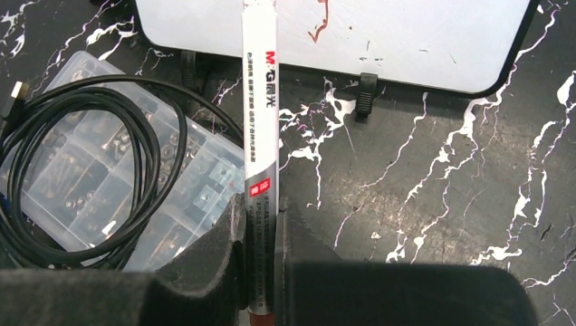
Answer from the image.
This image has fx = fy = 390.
1. Ranking the point at (176, 247) and the point at (350, 297) by distance from the camera, which comes out farther?
the point at (176, 247)
2. Please compute the straight-line distance between the point at (530, 178) and the point at (506, 12).
about 124 mm
3. between the point at (14, 215) and the point at (506, 12) which is further from camera
the point at (14, 215)
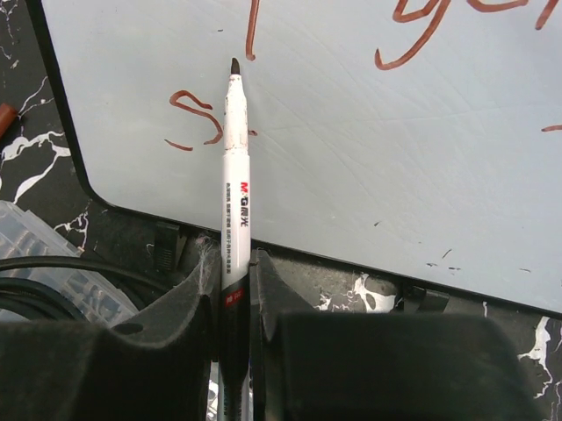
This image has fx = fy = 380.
4. Ranking the point at (458, 146) and the point at (522, 264) by distance from the camera, which comes out farther?
the point at (522, 264)
5. Please compute the straight-line distance between the point at (116, 194) and the point at (343, 108).
about 131 mm
6. between the point at (116, 194) and the point at (343, 108) which is further from camera
the point at (116, 194)
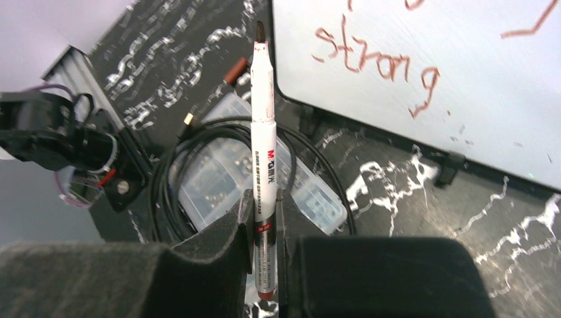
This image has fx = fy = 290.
7. Ranking the point at (345, 209) and the point at (69, 159) by distance from the camera, which comes out farther?
the point at (69, 159)
8. Please compute the straight-line distance between the point at (236, 132) and the point at (310, 87).
about 93 mm
9. between the point at (370, 37) and the point at (182, 213) which is further from camera
the point at (182, 213)
